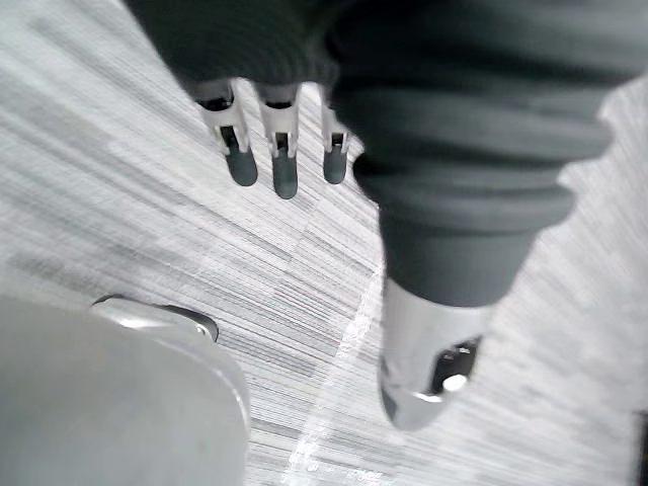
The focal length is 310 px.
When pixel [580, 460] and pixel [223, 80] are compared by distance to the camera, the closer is pixel [223, 80].
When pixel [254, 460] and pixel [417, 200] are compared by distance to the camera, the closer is pixel [417, 200].
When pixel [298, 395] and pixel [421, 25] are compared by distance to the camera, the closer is pixel [421, 25].
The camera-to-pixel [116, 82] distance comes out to 18.5 inches.
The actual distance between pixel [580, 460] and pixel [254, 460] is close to 53.2 inches.
